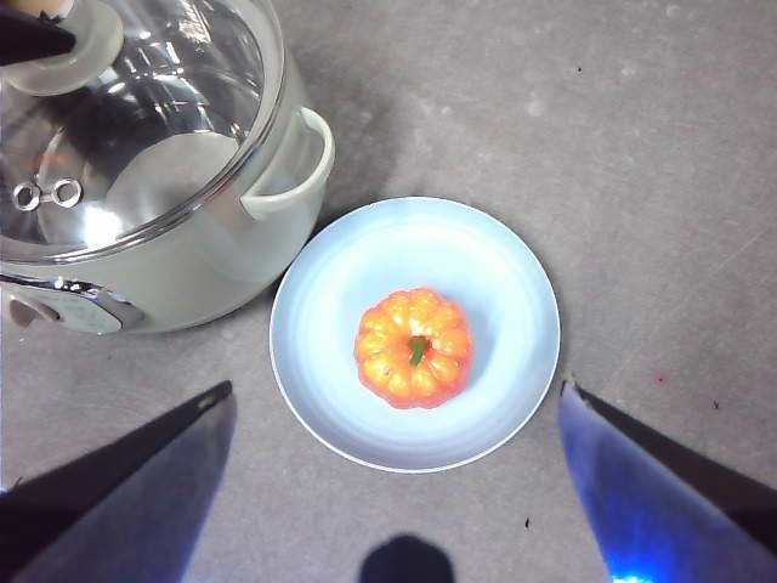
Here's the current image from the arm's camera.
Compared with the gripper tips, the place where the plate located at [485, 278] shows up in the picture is higher.
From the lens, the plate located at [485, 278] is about 40.7 cm away.
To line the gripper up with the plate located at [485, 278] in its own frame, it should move 6.5 cm right and 6.7 cm down.
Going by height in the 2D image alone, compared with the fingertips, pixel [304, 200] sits higher.
